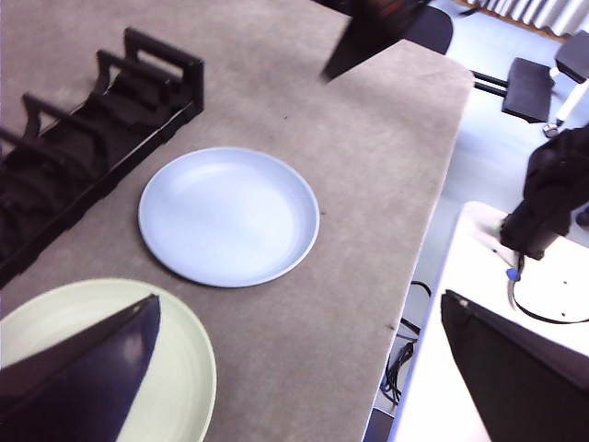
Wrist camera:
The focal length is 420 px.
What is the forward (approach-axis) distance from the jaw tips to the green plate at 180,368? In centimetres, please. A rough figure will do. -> About 19 cm.
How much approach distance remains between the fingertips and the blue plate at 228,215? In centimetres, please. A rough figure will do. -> About 35 cm.
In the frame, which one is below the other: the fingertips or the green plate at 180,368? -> The green plate at 180,368.
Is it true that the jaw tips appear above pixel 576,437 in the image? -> Yes.
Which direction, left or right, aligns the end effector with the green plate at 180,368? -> Left.
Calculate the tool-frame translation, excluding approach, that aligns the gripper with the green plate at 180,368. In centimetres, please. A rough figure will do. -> Left: 11 cm; down: 18 cm.
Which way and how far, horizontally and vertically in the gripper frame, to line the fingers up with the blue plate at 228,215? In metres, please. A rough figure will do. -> Left: 0.09 m; down: 0.09 m.
